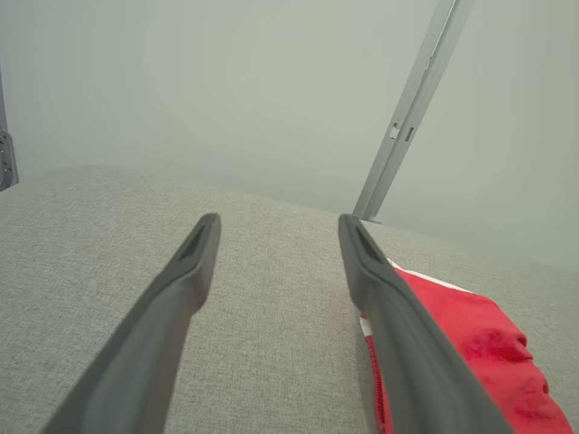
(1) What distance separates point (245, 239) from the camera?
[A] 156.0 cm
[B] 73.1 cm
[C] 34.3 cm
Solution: C
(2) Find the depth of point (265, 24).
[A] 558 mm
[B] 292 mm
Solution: A
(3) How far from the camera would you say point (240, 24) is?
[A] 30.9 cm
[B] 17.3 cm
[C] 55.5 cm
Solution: C
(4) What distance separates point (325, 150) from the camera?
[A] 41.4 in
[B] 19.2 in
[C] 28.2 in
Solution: C
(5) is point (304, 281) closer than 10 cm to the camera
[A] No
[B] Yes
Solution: A
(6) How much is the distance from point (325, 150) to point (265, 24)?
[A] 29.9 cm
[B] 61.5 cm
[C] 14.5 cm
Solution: A
